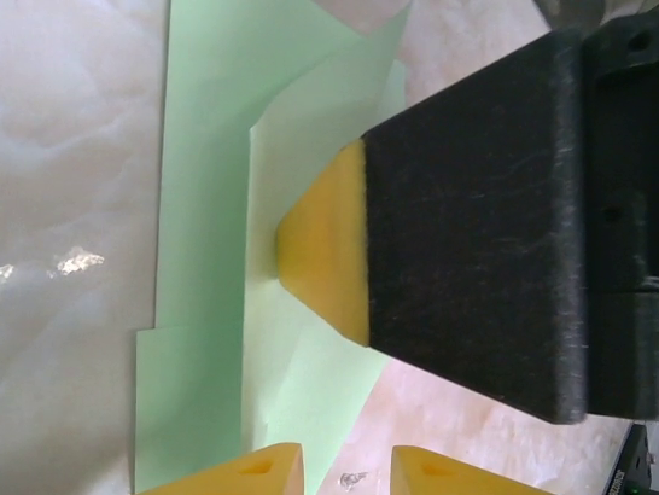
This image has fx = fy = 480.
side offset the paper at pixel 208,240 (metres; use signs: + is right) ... -0.034
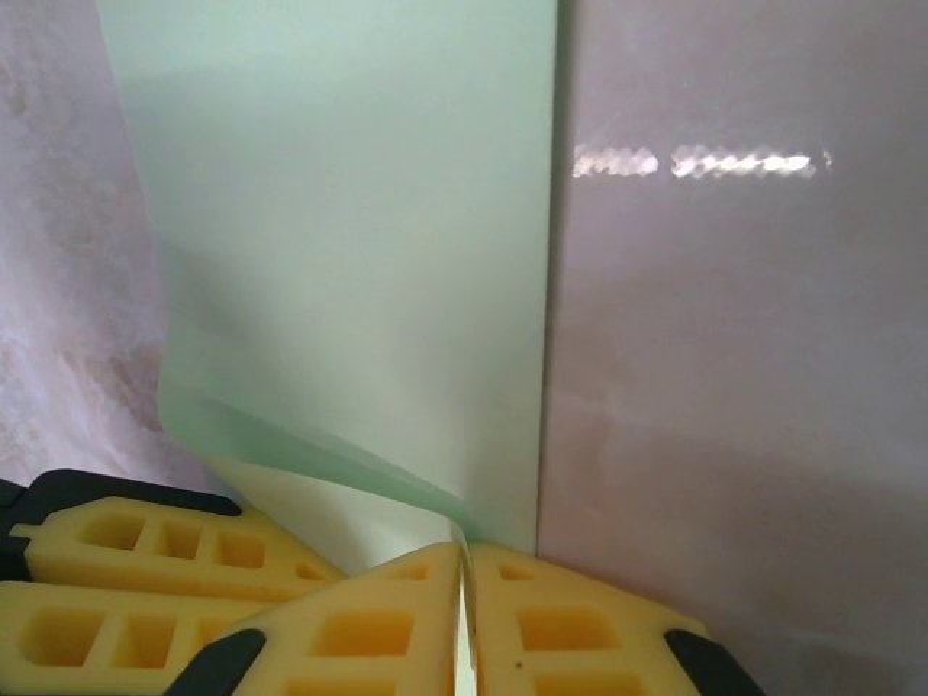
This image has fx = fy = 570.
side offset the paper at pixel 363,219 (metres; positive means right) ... -0.015
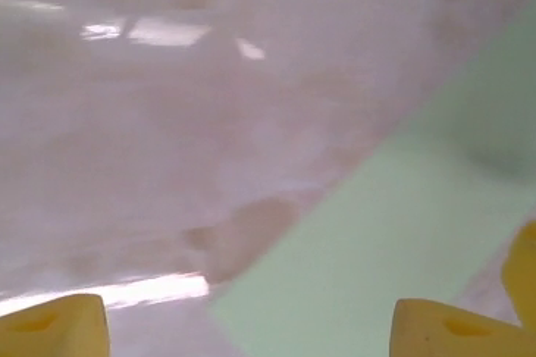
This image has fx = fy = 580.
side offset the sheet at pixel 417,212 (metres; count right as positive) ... +0.065
